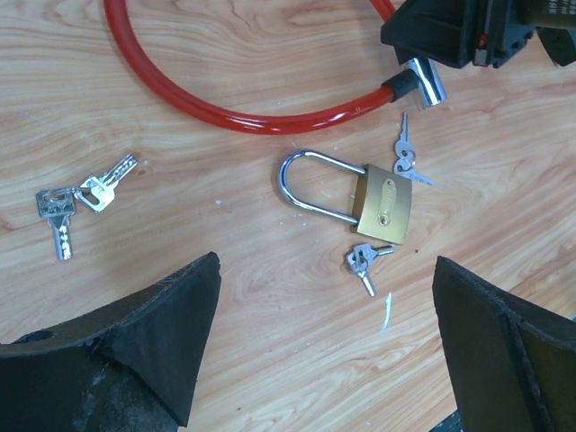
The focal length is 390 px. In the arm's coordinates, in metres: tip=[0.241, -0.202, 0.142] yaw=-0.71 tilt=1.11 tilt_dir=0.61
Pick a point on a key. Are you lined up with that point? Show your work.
Key: at (56, 202)
Spot straight below the gripper: (239, 272)
Error right in the image ~ -0.108 m
Error up in the image ~ 0.037 m
Image right, in the arm's axes = (cos(yaw), sin(yaw)) = (cos(-0.71), sin(-0.71)) = (0.758, -0.652)
Image up, in the arm's axes = (-sin(yaw), cos(yaw)) = (0.652, 0.758)
Move = error right * image right + error up * image up = -0.108 * (0.758, -0.652) + 0.037 * (0.652, 0.758) = (-0.058, 0.098) m
New position = tip + move = (0.241, -0.202) + (-0.058, 0.098) = (0.183, -0.104) m
Length of the move = sqrt((-0.058)**2 + 0.098**2) = 0.114 m
Lined up (within 0.02 m)? 0.114 >= 0.02, so no
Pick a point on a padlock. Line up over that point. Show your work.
Padlock: at (379, 218)
Spot straight below the gripper: (239, 272)
Error right in the image ~ 0.105 m
Error up in the image ~ 0.045 m
Image right, in the arm's axes = (cos(yaw), sin(yaw)) = (cos(-0.71), sin(-0.71)) = (0.758, -0.652)
Image up, in the arm's axes = (-sin(yaw), cos(yaw)) = (0.652, 0.758)
Move = error right * image right + error up * image up = 0.105 * (0.758, -0.652) + 0.045 * (0.652, 0.758) = (0.109, -0.034) m
New position = tip + move = (0.241, -0.202) + (0.109, -0.034) = (0.350, -0.236) m
Length of the move = sqrt(0.109**2 + (-0.034)**2) = 0.114 m
Lined up to begin with (within 0.02 m)? 0.114 >= 0.02, so no
